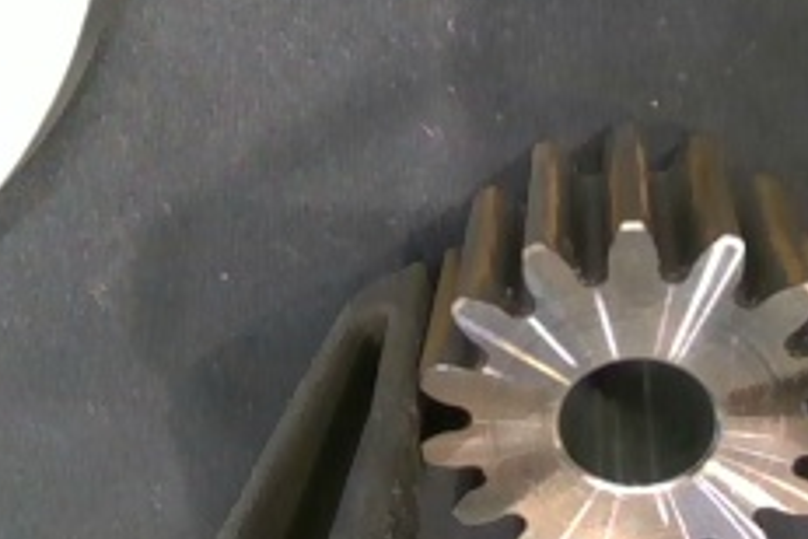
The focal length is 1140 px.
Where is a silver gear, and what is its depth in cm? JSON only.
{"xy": [638, 330], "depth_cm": 10.4}
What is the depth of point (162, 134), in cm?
12.0
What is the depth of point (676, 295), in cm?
10.2
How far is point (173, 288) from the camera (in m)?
0.13
